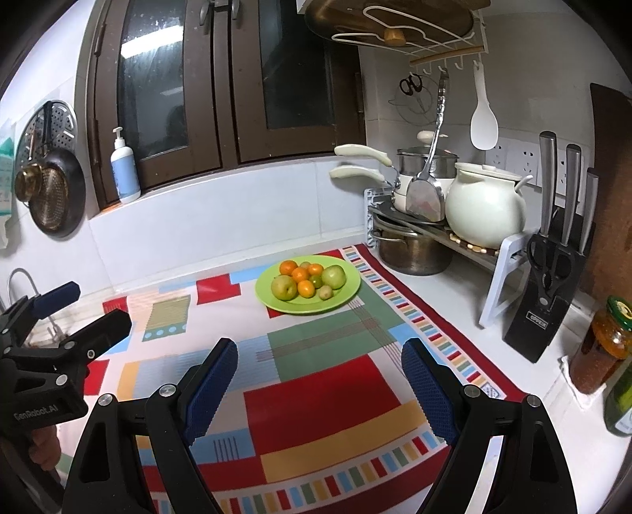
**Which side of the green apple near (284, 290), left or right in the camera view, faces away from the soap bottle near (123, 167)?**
right

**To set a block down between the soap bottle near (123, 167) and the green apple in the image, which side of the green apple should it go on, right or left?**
left

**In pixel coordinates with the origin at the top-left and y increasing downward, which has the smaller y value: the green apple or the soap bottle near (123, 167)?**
the soap bottle

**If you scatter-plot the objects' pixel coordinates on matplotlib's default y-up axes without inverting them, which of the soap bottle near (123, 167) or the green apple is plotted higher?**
the green apple

